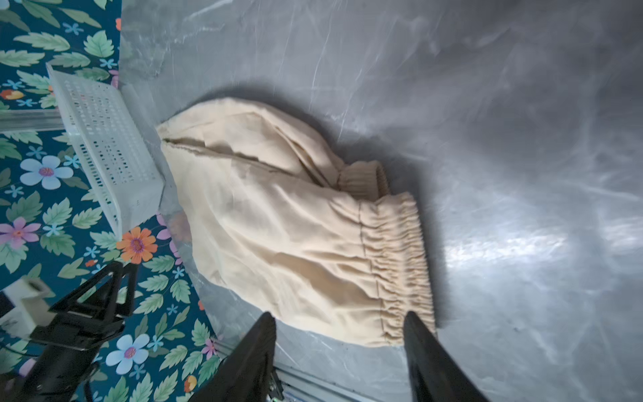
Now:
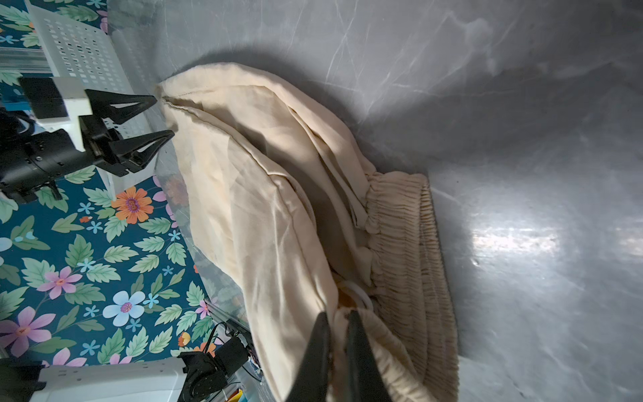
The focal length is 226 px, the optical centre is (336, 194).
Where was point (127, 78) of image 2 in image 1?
[135, 125]
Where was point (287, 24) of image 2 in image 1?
[278, 48]
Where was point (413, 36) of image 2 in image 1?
[375, 38]
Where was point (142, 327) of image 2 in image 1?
[146, 373]
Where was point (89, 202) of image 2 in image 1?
[95, 246]
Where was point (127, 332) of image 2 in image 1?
[131, 380]
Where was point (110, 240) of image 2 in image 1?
hidden
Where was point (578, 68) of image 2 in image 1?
[490, 37]
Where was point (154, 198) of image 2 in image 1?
[158, 236]
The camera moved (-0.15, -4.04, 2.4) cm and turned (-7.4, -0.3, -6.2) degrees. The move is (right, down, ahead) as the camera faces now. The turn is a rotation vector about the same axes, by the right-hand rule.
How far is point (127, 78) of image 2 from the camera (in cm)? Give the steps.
Same point in image 1: (135, 125)
Lens distortion: small, but non-square pixels can throw off triangulation
Estimated depth ≈ 51.1 cm
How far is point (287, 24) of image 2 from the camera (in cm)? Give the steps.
Same point in image 1: (278, 48)
Lens distortion: small, but non-square pixels can throw off triangulation
Estimated depth ≈ 17.5 cm
